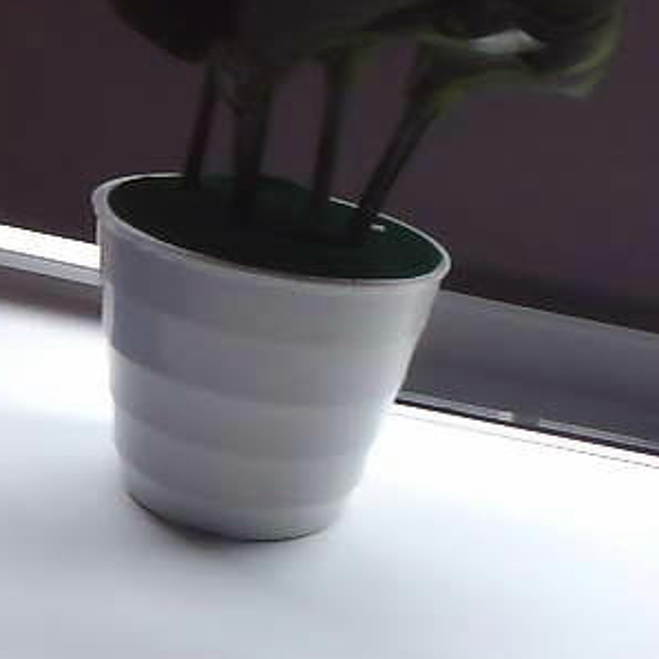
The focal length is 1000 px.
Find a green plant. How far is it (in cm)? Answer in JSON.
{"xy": [498, 3], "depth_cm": 34.1}
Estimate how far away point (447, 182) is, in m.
0.705
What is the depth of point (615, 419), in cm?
68.7
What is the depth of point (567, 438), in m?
0.639
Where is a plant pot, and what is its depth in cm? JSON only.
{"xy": [257, 377], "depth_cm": 39.8}
